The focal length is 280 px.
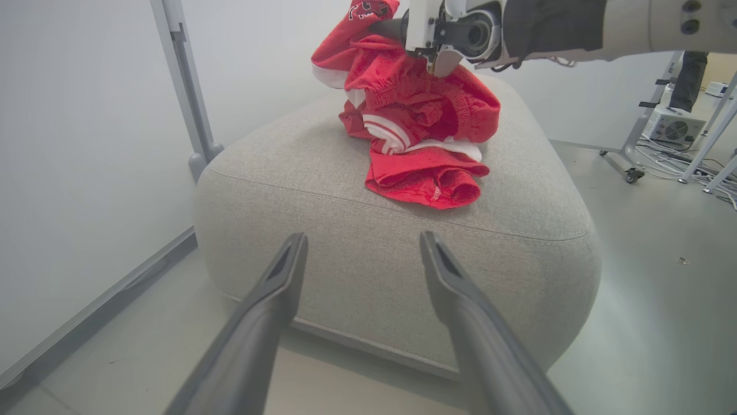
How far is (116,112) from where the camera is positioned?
18.77 inches

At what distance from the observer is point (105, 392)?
1.436 ft

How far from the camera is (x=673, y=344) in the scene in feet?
1.802

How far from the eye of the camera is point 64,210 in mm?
428

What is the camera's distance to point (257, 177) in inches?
14.53

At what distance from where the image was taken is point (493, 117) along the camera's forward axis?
0.331m

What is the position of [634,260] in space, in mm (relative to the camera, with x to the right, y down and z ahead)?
(750, 110, 765)

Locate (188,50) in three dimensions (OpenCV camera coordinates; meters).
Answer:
(-0.390, -0.369, 0.584)

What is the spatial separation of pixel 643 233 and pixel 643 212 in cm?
16.3

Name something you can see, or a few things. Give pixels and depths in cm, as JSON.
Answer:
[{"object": "grey post", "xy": [186, 93], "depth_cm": 60.5}, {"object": "white partition panel", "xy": [75, 144], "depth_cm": 42.6}, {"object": "castored frame leg", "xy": [625, 167], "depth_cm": 119.0}, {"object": "round grille", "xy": [676, 131], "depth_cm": 156.3}]

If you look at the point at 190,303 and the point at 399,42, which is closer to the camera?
the point at 399,42

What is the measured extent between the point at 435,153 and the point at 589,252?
0.652ft

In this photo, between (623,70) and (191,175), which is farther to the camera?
(623,70)

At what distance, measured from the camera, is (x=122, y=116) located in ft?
1.601

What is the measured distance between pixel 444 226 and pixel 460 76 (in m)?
0.169

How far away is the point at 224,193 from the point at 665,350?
0.876 metres

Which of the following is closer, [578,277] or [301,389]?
[578,277]

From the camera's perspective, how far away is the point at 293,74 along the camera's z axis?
947 mm
